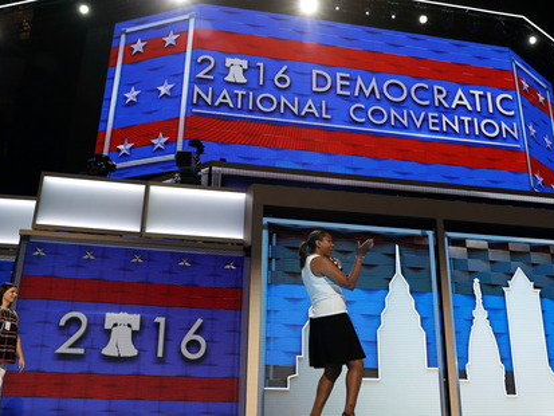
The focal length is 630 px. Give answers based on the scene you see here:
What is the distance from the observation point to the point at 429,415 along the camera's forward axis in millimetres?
4694

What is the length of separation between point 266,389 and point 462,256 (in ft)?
6.56

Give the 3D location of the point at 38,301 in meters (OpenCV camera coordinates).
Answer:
(-1.71, 0.67, 4.66)

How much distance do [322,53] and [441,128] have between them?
2242 mm

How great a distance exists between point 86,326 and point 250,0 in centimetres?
700

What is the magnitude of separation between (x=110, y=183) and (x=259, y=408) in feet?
6.75

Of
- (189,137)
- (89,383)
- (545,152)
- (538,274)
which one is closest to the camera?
(89,383)

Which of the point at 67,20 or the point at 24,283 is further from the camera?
the point at 67,20

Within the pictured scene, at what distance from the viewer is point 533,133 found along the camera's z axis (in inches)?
410

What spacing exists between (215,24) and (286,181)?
15.8 feet

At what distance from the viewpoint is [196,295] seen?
4857 mm

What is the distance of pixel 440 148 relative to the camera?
9.60 meters

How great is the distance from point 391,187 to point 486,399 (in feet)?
6.85

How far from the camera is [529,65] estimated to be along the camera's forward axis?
37.5ft

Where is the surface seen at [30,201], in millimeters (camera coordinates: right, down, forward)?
(-2177, -54, 5730)

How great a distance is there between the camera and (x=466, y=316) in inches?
199

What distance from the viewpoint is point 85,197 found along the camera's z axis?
194 inches

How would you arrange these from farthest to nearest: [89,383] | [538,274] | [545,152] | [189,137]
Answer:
[545,152], [189,137], [538,274], [89,383]

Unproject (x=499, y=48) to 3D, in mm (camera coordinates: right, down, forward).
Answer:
(3916, -2799, 10839)

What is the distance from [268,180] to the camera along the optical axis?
5.96 m

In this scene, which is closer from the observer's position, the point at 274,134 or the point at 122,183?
the point at 122,183

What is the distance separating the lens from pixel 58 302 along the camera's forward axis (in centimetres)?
468
